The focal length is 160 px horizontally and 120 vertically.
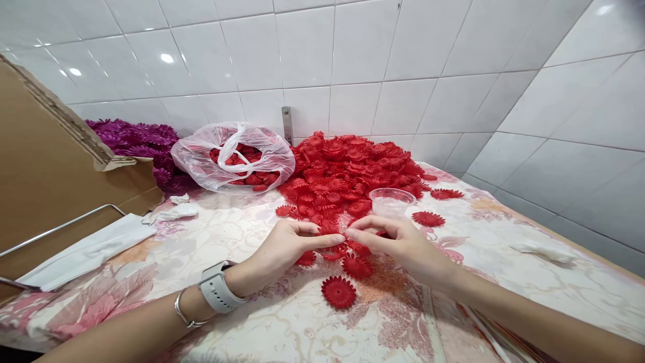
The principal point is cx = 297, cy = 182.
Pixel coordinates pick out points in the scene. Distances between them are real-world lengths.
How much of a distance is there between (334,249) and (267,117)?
0.572 m

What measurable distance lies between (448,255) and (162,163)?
2.184ft

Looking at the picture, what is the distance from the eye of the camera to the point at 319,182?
0.366m

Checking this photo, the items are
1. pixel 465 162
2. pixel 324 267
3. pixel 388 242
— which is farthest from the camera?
pixel 465 162

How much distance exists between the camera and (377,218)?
8.05 inches

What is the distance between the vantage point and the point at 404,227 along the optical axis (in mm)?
180

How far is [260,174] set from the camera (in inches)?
17.42

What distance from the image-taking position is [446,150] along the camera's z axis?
1.973ft

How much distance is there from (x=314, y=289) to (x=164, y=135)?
0.708 m

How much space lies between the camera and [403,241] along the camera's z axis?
0.541 feet

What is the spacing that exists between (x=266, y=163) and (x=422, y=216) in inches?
13.58

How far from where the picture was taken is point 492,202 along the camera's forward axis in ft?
1.117

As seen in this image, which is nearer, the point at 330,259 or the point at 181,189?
the point at 330,259

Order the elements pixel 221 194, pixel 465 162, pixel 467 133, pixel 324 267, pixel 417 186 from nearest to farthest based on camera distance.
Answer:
pixel 324 267
pixel 417 186
pixel 221 194
pixel 467 133
pixel 465 162

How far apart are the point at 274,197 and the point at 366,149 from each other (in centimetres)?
28.2

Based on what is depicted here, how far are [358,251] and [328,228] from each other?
0.089 m

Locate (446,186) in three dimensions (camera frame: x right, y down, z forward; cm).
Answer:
(38.2, 1.3, 41.0)

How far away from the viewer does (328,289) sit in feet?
0.636

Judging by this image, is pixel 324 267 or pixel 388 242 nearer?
pixel 388 242

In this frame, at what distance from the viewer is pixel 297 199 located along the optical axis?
362mm

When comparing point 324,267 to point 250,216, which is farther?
point 250,216

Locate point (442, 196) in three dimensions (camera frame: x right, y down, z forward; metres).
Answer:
(0.334, 0.044, 0.368)

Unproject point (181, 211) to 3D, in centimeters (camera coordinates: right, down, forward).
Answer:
(-25.1, 8.4, 34.5)
